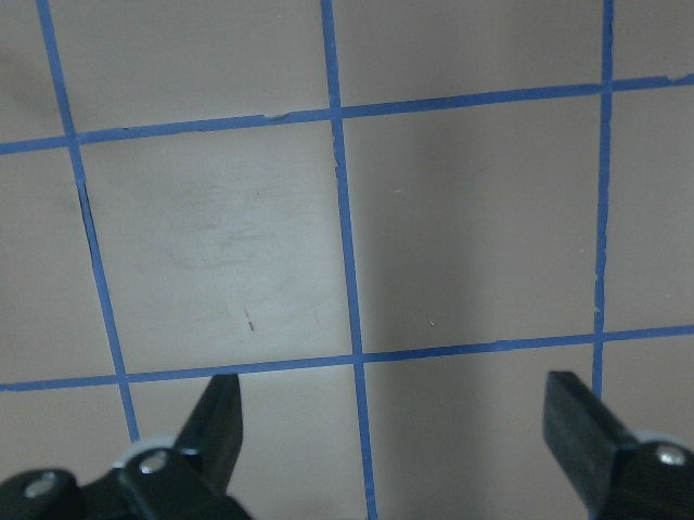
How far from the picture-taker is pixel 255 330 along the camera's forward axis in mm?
498

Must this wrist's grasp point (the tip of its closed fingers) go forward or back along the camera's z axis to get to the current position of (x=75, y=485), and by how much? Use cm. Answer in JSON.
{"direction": "back", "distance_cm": 6.2}

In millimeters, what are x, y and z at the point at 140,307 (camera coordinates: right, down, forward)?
(-209, 47, 492)

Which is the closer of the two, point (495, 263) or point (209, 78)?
point (209, 78)

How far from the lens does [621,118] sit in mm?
451

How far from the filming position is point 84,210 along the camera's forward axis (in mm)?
468

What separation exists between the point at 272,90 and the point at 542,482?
48.4 cm

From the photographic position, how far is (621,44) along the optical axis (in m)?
0.436

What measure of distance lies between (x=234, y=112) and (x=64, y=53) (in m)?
0.152

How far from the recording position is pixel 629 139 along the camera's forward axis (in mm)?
456

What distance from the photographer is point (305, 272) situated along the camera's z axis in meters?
0.484

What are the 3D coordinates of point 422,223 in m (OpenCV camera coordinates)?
(0.062, -0.032, 0.473)

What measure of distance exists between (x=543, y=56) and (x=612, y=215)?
0.158 metres

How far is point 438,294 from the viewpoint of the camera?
0.490m

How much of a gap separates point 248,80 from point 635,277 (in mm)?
405

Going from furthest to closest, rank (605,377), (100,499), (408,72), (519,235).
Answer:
(605,377), (519,235), (408,72), (100,499)

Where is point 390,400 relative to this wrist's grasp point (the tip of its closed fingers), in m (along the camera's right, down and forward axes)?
(0.024, 0.106, 0.358)

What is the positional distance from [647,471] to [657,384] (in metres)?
0.500

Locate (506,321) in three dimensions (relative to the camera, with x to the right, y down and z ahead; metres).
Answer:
(0.148, 0.062, 0.497)

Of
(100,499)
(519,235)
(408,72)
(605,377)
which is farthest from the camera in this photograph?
(605,377)

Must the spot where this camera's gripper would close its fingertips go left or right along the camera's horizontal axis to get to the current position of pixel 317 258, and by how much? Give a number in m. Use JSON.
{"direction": "left", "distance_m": 0.048}

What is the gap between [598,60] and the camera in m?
0.439

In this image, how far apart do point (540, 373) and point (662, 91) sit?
28.4 cm

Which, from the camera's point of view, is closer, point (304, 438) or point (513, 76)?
point (513, 76)

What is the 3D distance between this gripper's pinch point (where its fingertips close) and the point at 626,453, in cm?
7.0

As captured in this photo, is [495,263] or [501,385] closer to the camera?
[495,263]

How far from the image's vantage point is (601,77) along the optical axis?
0.442 metres
